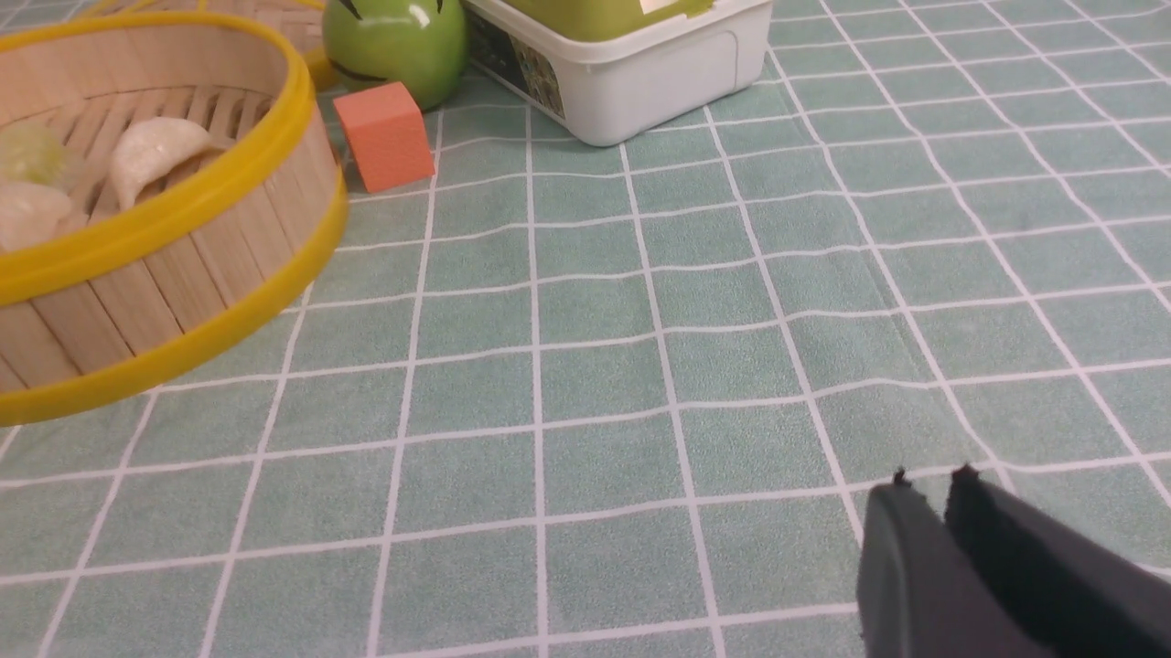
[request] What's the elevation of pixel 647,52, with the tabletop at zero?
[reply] Its height is 0.047 m.
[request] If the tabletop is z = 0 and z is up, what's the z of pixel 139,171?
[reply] Its height is 0.043 m.
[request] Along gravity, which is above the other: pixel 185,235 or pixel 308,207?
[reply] Pixel 185,235 is higher.
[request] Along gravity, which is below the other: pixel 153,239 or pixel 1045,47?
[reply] Pixel 1045,47 is lower.
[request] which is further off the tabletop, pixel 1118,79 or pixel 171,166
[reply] Pixel 171,166 is higher.
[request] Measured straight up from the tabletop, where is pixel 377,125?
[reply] It's 0.033 m up.
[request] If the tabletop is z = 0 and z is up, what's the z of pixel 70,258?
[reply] It's 0.062 m up.
